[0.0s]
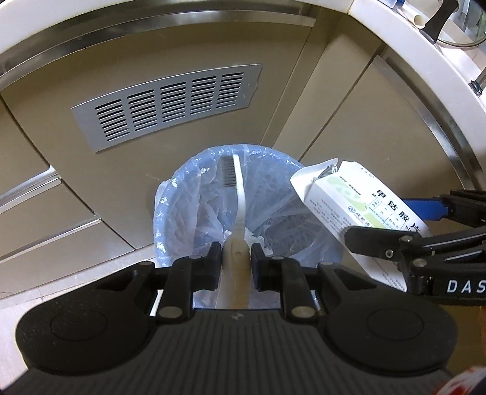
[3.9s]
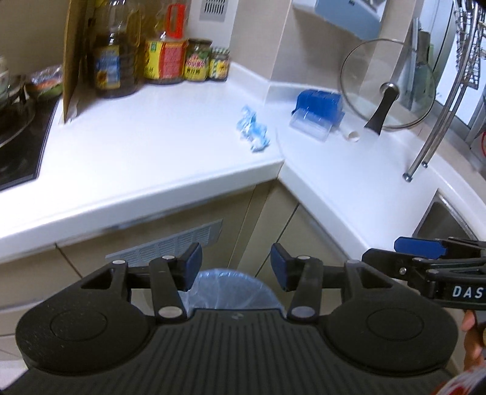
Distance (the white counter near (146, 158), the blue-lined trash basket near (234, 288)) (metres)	0.338
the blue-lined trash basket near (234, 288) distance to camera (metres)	0.478
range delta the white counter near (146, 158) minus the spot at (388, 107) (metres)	-0.229
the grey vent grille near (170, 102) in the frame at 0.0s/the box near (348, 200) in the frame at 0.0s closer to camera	box
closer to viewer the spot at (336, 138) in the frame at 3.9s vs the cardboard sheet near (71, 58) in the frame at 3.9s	cardboard sheet near (71, 58) in the frame at 3.9s
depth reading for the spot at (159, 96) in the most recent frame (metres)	0.468
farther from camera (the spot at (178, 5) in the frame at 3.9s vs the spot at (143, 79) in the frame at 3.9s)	spot at (143, 79) in the frame at 3.9s
